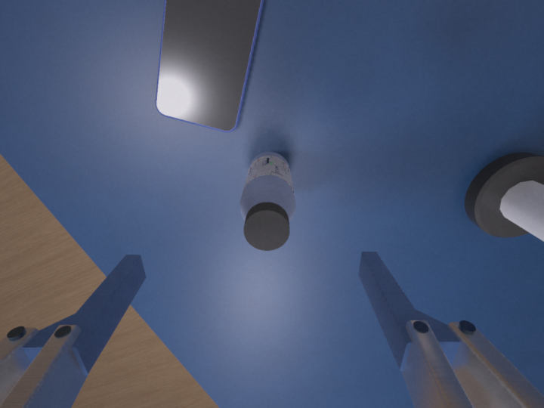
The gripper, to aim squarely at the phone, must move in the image up.
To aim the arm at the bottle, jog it 0.3 in right and 0.2 in up.
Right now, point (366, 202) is 8.2 in from the gripper tips.
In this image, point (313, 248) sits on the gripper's right.
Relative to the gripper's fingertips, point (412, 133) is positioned 5.9 in right, 1.1 in up and 6.7 in forward.
